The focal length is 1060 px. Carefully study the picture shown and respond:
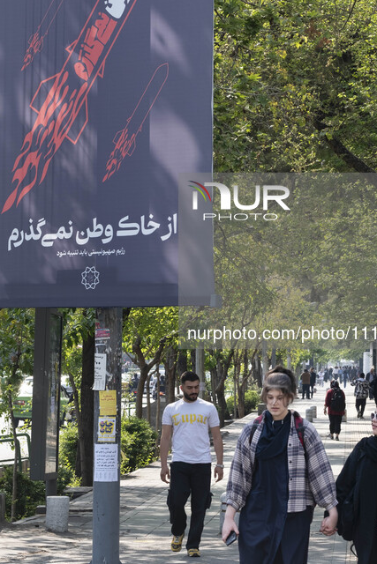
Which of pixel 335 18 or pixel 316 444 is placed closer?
pixel 316 444

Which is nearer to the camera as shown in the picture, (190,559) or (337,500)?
(337,500)

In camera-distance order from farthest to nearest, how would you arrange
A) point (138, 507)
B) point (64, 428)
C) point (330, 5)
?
point (64, 428) → point (330, 5) → point (138, 507)

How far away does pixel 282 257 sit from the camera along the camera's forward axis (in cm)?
2904

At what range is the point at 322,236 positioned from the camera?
30.5m

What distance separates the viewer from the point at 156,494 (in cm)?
1792

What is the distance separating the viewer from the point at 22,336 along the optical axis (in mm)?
16412

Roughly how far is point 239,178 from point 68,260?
1172 cm

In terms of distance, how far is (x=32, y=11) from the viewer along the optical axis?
1018cm

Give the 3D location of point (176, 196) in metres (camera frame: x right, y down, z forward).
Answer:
(-0.11, -0.76, 9.41)

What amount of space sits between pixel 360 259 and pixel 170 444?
19208 mm

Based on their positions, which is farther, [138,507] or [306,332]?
[306,332]

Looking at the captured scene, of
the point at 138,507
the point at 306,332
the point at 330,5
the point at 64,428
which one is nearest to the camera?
the point at 138,507

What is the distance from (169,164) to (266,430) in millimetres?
3635

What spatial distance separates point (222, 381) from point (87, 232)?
3433 centimetres

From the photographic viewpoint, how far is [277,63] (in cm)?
1875

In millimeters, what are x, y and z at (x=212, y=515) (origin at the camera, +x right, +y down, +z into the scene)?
(331, 3249, 14806)

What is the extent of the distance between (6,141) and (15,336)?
707 centimetres

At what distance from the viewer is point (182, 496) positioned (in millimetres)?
10671

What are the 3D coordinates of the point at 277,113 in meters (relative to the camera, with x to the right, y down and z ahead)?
(1.61, -3.06, 19.11)

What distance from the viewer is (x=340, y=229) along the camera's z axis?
28376 millimetres

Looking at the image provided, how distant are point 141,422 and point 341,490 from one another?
1953 centimetres

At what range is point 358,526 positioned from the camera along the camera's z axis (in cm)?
647
